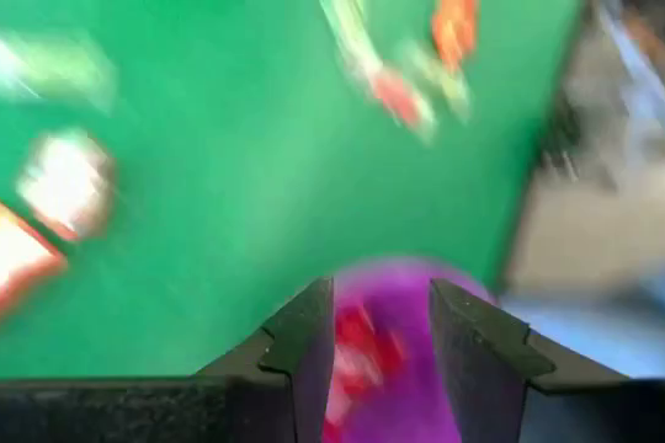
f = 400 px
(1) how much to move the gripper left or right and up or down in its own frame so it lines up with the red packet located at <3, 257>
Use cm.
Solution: 22.1 centimeters to the left, 4.6 centimeters down
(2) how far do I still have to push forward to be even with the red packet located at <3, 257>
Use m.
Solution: 0.122 meters
